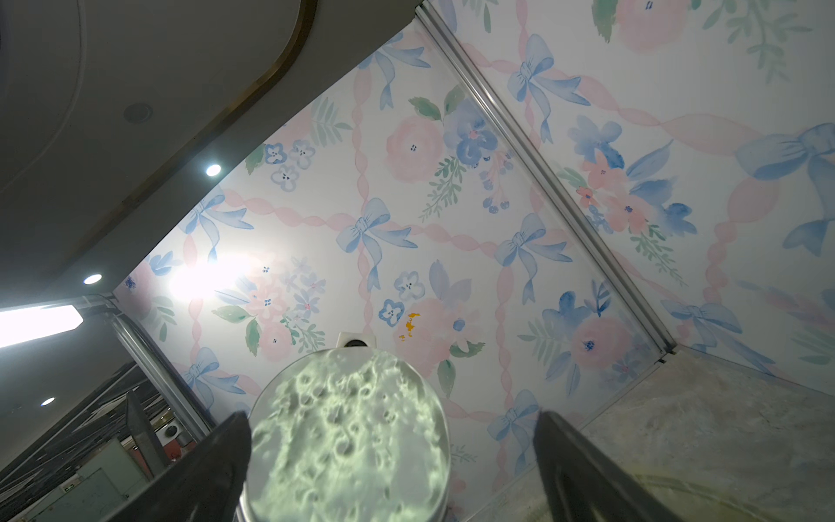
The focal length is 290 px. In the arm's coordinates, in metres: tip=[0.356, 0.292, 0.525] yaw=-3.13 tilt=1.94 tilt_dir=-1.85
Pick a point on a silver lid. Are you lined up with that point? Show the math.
Silver lid: at (348, 434)
Going straight down, the gripper lands at: (439, 482)
Gap right in the picture: about -0.021 m
Gap up in the picture: about 0.012 m
Picture right, in the arm's axes = (cos(yaw), sin(yaw)) = (cos(-3.13), sin(-3.13)) = (-1.000, -0.012)
Picture up, in the arm's axes = (-sin(yaw), cos(yaw)) = (0.012, -1.000)
Move = gap right * picture right + gap up * picture up = -0.021 * (-1.000, -0.012) + 0.012 * (0.012, -1.000) = (0.021, -0.012) m
Goal = tip + move = (0.356, 0.292) + (0.021, -0.012) = (0.377, 0.280) m
Length of the move = sqrt(0.021^2 + (-0.012)^2) = 0.024 m
Lined up (within 0.02 m)? 0.024 >= 0.02, so no
